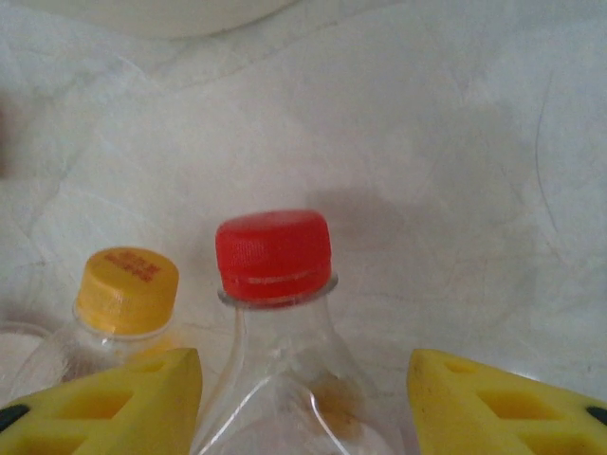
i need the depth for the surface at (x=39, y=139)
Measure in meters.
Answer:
Maybe 0.172 meters.
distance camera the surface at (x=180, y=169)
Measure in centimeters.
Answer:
The depth is 14.6 centimeters.
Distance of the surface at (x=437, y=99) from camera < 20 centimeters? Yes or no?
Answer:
Yes
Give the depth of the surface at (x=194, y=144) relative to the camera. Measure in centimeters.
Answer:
The surface at (x=194, y=144) sits about 14.1 centimeters away.
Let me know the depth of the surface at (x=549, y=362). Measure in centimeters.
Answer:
The depth is 11.1 centimeters.
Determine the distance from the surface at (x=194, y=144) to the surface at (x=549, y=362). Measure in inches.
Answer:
Best guess: 5.5 inches.
